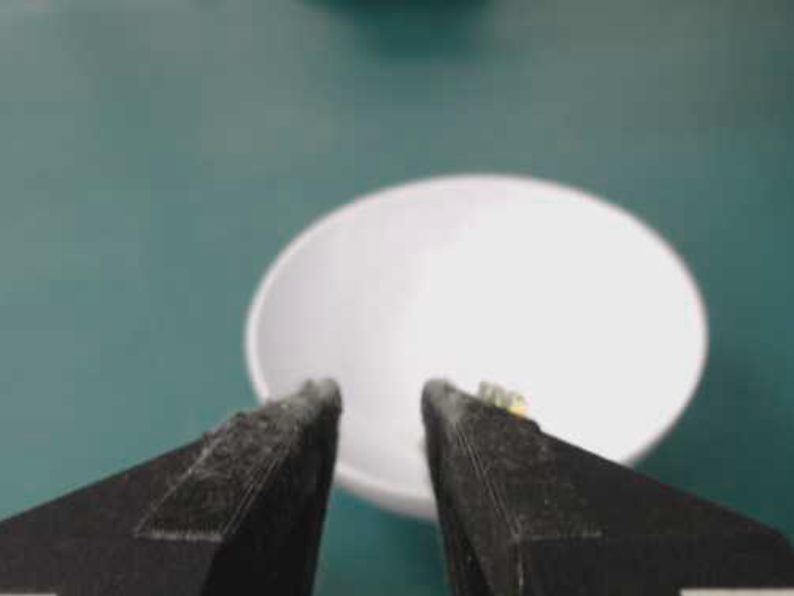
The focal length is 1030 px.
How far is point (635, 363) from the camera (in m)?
0.368
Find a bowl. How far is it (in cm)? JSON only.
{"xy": [478, 315], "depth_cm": 41.0}
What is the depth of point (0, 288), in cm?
47.4
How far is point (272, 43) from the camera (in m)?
0.603
